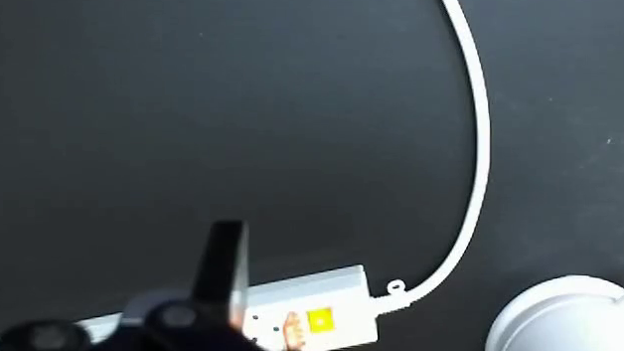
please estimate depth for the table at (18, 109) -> I'd estimate 54.3cm.
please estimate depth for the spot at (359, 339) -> I'd estimate 56.5cm.
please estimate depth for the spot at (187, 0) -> I'd estimate 51.8cm.
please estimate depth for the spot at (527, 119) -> I'd estimate 54.5cm.
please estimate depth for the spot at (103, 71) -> I'd estimate 53.4cm.
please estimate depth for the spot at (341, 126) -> I'd estimate 54.7cm.
